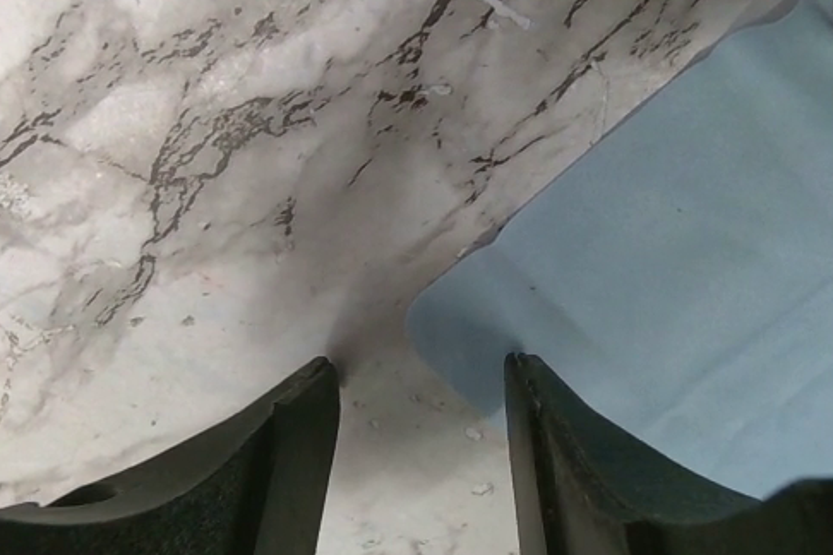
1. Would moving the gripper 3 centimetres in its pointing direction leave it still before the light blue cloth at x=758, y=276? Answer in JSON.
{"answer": false}
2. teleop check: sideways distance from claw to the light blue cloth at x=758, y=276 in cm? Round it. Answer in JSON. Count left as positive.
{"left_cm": -7}
